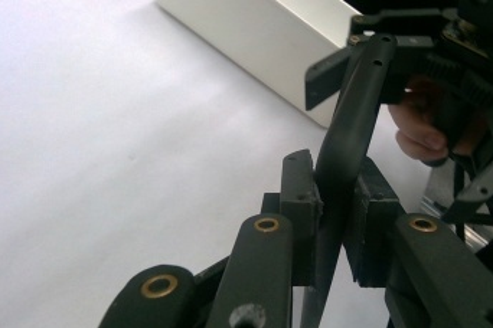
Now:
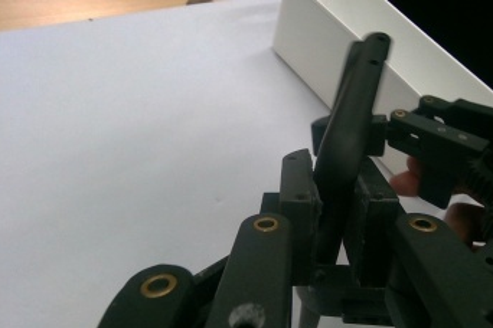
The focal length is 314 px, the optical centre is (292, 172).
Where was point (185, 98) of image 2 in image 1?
[63, 60]
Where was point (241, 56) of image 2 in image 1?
[121, 13]
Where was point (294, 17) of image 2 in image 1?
out of view
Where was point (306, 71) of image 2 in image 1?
[197, 22]
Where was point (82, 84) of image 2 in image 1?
out of view
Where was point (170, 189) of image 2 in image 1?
[72, 155]
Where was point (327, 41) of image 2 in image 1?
out of view
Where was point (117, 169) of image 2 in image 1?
out of view
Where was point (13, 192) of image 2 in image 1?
out of view
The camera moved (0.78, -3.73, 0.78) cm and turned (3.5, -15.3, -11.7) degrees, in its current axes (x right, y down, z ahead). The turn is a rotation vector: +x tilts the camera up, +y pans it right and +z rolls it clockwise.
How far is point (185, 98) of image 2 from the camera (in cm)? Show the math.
Match in image 1: (63, 60)
Lens distortion: small
Without the rotation = (63, 60) rotated by (-3.5, 15.3, 11.7) degrees = (196, 64)
Disparity in y = 64 - 98 = -34 px
Pixels from centre = 64 - 172 = -108 px
Depth = (focal length · move down - pixels from centre · move ahead) / disparity = (314 · (-3.73) - (-108) · 0.78) / (-34) = (-1171.22 - (-84.24)) / (-34) = -1086.98 / (-34) = 32.0 cm
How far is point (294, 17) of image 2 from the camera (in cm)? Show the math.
Match in image 1: out of view, so can't triangulate
Depth by eye ≈ 33.9 cm
